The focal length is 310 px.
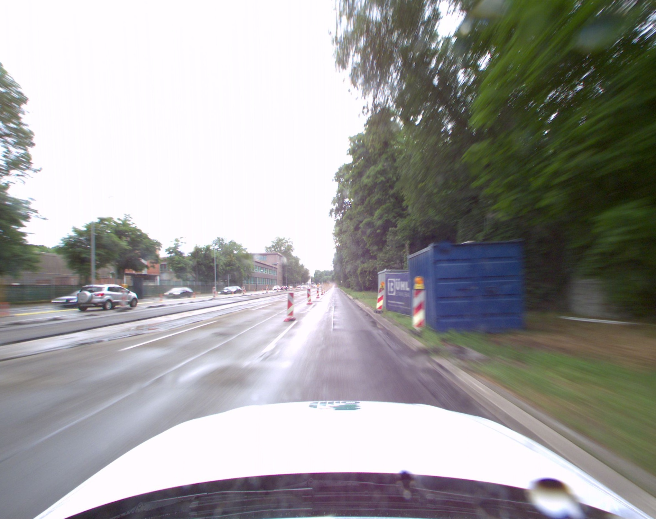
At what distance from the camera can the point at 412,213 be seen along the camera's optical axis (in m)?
15.6

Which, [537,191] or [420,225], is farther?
[420,225]

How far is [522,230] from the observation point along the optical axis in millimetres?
11655

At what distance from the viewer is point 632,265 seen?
25.7ft

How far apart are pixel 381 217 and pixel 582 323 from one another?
1973 cm

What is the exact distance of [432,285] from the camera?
8221mm

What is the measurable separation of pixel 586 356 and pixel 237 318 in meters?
12.6

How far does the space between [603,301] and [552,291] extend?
70.5 inches

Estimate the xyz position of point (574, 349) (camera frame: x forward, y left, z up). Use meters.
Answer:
(6.04, -4.90, -1.76)

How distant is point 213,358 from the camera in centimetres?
649

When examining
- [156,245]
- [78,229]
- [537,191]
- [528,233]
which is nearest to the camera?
[537,191]

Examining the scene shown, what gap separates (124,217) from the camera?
139 ft

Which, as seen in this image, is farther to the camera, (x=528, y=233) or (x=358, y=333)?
(x=528, y=233)

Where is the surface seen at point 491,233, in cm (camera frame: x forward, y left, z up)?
(1244, -649, 100)

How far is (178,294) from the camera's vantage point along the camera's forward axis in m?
40.5

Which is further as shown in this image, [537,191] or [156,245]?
[156,245]

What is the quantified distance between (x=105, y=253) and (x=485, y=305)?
39519 mm

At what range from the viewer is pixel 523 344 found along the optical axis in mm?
6982

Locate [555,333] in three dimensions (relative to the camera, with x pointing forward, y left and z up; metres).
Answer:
(7.39, -5.48, -1.77)

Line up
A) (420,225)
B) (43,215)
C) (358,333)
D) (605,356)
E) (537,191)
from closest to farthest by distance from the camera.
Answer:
(605,356), (537,191), (358,333), (420,225), (43,215)

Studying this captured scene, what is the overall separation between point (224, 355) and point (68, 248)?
37.2 m

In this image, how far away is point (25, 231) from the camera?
2723 centimetres

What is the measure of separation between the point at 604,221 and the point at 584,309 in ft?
17.5
